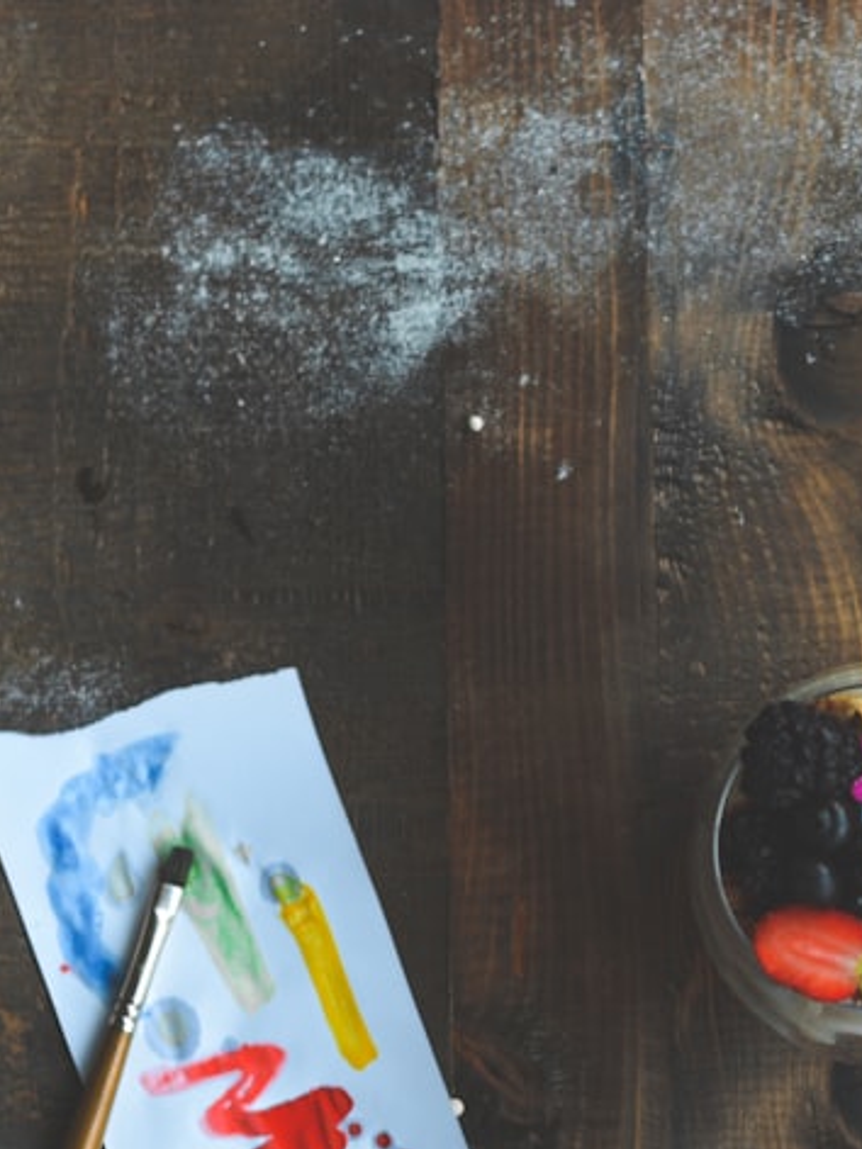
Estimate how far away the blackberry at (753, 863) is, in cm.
73.8
